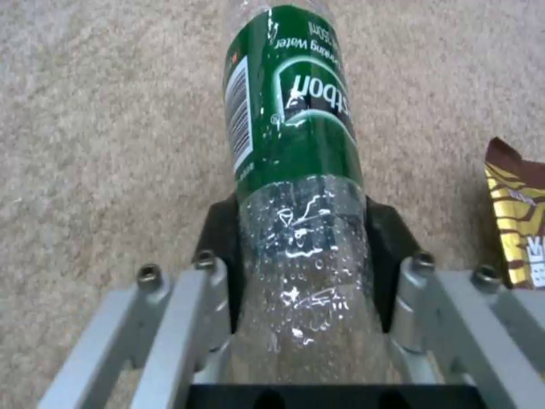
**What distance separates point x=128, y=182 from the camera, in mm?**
148 mm from the camera.

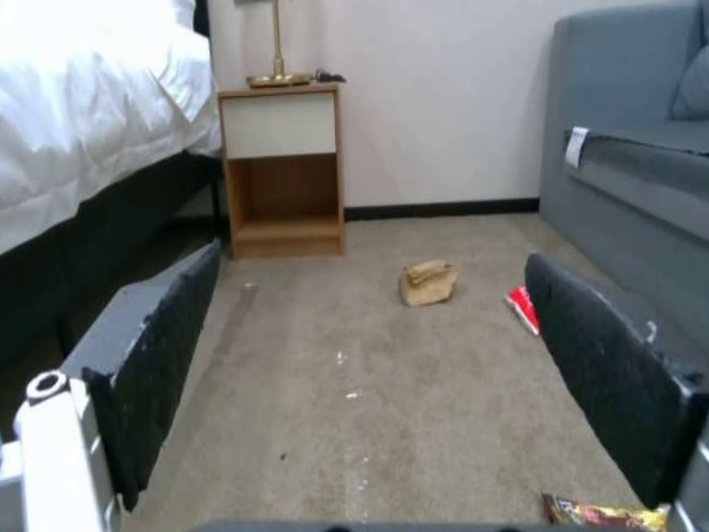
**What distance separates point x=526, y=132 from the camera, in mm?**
1627 mm from the camera.

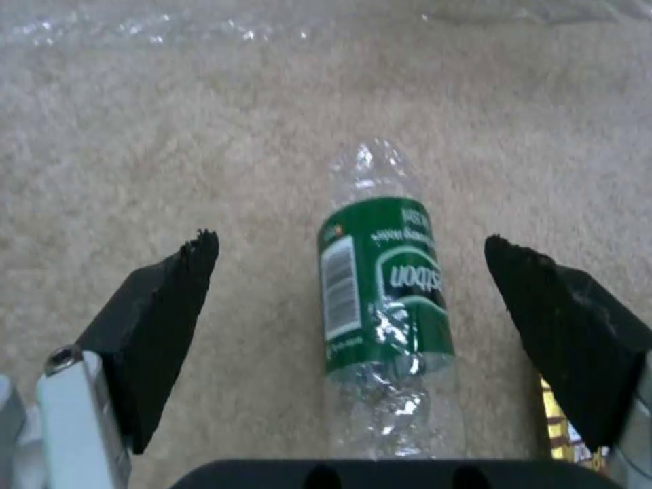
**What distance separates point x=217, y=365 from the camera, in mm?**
179 mm from the camera.

